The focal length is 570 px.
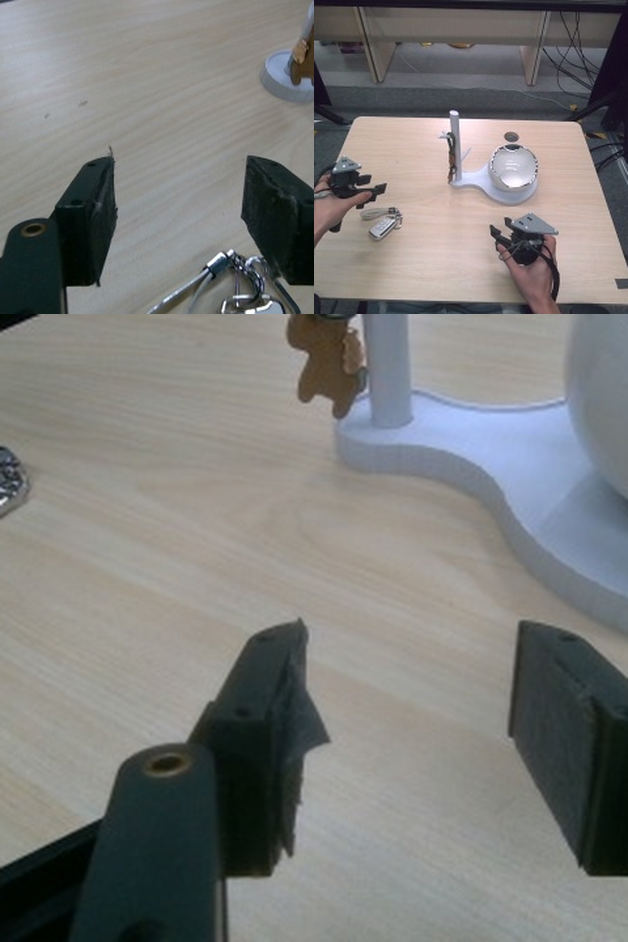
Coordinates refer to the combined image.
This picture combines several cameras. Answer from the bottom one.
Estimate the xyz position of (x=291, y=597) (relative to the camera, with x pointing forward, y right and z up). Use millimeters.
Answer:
(224, -8, 12)

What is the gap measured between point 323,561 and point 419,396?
119mm

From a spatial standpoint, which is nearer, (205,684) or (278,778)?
(278,778)

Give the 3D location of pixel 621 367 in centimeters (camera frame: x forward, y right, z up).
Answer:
(15.8, 9.0, 7.6)

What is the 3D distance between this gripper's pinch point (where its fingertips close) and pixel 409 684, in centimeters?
7.9

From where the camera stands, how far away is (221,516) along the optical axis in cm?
26.7

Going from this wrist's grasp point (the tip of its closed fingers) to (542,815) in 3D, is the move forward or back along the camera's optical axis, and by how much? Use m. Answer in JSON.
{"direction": "forward", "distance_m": 0.041}

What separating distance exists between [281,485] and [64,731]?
148mm

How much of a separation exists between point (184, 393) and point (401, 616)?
0.769 ft

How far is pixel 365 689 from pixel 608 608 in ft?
0.290

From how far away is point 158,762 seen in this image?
0.226 feet

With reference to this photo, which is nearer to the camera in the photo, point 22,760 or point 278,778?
point 278,778

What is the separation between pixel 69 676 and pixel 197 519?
9.4 cm

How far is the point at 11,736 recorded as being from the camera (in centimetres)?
19.9

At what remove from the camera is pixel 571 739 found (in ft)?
0.256

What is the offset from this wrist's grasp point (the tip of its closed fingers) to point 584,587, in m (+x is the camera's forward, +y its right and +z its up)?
(0.081, 0.077, 0.021)

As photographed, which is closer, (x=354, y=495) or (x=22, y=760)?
(x=22, y=760)

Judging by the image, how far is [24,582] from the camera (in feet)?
0.833

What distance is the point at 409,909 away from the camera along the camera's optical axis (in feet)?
0.466

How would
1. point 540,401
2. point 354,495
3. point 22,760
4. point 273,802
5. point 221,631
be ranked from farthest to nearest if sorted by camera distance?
point 540,401, point 354,495, point 221,631, point 22,760, point 273,802

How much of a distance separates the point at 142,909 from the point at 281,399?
331mm

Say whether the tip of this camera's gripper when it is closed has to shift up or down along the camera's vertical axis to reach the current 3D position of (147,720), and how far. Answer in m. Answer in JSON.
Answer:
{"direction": "down", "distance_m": 0.025}

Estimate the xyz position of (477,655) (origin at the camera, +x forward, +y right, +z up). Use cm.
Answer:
(19.2, 5.6, -0.9)

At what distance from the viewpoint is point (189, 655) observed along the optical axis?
0.694 ft

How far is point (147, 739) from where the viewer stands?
0.190m

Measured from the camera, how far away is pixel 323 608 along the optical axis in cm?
21.8

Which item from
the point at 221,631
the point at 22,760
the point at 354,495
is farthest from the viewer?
the point at 354,495
